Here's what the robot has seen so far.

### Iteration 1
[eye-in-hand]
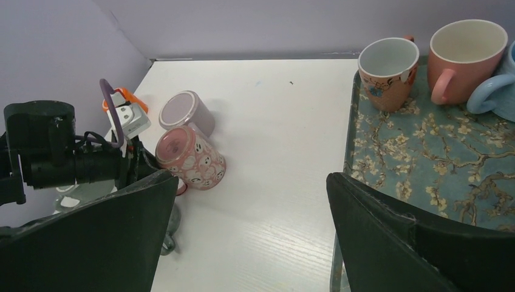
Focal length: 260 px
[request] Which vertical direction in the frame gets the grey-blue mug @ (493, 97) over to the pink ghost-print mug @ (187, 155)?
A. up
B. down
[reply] B
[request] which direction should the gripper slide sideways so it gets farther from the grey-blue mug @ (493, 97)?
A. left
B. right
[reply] A
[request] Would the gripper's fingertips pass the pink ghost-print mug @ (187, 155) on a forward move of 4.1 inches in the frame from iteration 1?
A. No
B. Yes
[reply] A

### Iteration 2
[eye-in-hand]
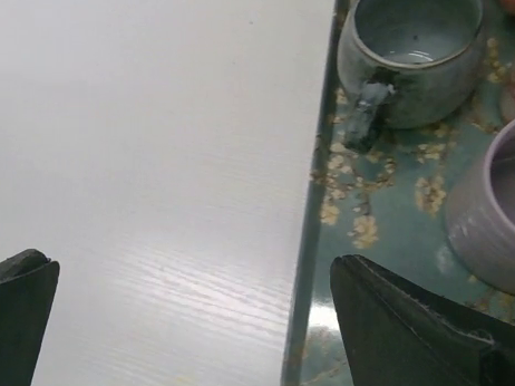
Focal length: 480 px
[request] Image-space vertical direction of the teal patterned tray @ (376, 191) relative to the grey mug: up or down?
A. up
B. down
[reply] B
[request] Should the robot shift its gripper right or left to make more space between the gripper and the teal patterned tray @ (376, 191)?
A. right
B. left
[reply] B
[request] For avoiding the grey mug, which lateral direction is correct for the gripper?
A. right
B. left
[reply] B
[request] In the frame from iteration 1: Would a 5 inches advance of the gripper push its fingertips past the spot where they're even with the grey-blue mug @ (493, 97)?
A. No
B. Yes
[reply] A
